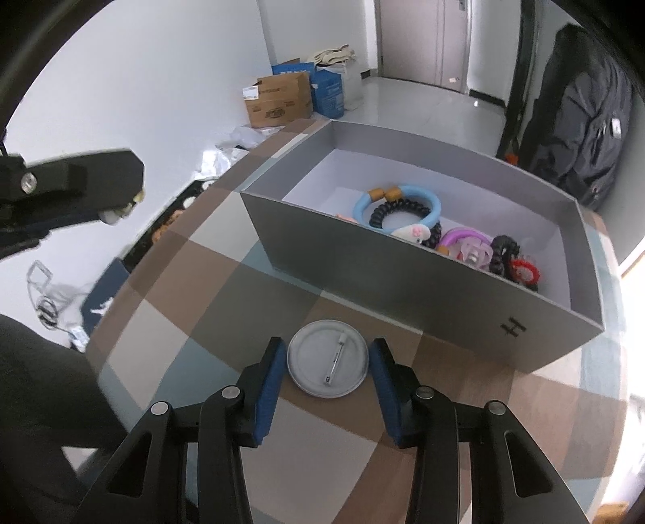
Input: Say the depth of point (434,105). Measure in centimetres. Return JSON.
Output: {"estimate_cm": 131.5}
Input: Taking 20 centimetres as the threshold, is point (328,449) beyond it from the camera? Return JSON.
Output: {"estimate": false}
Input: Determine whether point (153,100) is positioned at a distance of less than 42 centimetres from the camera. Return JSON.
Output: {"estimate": false}
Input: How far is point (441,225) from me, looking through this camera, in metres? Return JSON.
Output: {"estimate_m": 0.166}
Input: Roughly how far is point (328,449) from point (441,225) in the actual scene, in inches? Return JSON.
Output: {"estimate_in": 6.4}
